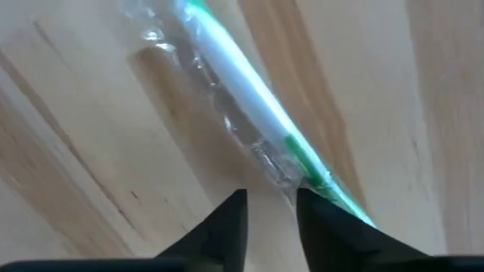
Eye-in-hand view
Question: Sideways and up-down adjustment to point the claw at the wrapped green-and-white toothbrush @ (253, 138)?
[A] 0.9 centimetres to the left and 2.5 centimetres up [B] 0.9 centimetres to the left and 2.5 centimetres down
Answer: A

